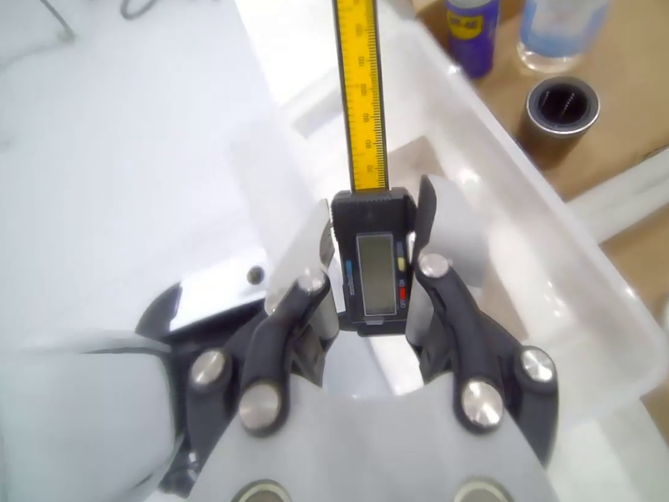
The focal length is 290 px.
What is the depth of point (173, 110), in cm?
157.4
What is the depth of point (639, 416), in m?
0.208
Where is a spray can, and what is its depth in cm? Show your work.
Location: (473, 19)
Opposite edges: (446, 12), (498, 17)
Size in pixels = √((498 - 446)² + (17 - 12)²) = 52 px
True size ≈ 4.4 cm
Depth = focal length × true size / size in pixels = 290 × 4.4 / 52 = 24.5 cm
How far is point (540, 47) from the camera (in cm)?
25.7
